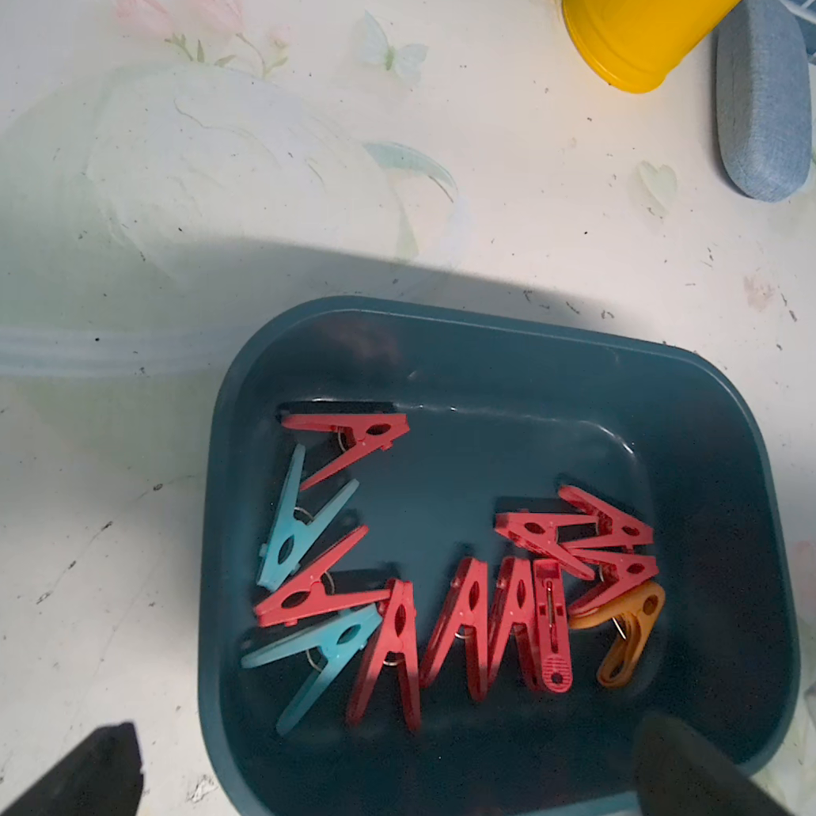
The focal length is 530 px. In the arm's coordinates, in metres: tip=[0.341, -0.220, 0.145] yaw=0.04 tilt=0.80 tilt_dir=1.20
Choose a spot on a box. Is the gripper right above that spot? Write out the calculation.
Box: at (464, 331)
Where the gripper would land: (268, 639)
Error right in the image ~ 0.060 m
Error up in the image ~ 0.108 m
Image right, in the arm's axes = (cos(yaw), sin(yaw)) = (cos(0.04), sin(0.04)) = (0.999, 0.040)
Image up, in the arm's axes = (-sin(yaw), cos(yaw)) = (-0.040, 0.999)
Move = error right * image right + error up * image up = 0.060 * (0.999, 0.040) + 0.108 * (-0.040, 0.999) = (0.056, 0.110) m
Goal = tip + move = (0.341, -0.220) + (0.056, 0.110) = (0.397, -0.110) m
Length of the move = sqrt(0.056**2 + 0.110**2) = 0.123 m
Lined up (within 0.02 m)? 0.123 >= 0.02, so no
